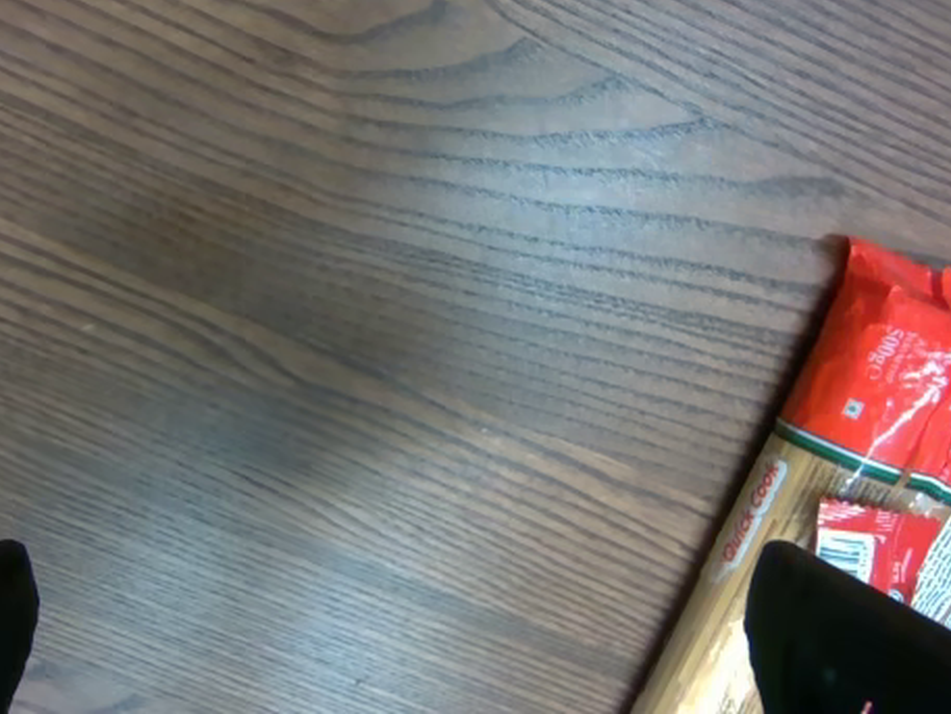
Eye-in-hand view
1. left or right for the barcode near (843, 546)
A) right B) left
A)
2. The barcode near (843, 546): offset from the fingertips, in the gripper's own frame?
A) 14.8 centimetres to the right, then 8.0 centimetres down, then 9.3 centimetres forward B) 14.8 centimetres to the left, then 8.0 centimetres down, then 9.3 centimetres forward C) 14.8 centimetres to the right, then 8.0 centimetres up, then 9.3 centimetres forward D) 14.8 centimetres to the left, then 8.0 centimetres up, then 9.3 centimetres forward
A)
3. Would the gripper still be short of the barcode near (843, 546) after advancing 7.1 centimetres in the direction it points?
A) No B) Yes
B)
